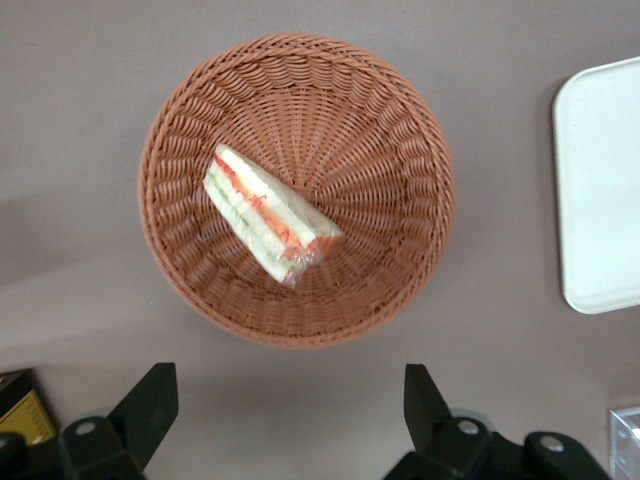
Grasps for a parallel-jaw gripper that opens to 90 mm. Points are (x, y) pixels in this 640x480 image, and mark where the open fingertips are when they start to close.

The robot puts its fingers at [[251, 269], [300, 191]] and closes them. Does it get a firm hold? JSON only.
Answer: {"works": true}

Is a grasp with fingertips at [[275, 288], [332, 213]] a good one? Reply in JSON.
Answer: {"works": true}

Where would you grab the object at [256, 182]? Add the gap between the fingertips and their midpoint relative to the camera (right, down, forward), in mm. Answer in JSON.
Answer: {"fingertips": [[245, 259], [293, 189]], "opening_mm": 73, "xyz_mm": [-44, -16, 320]}

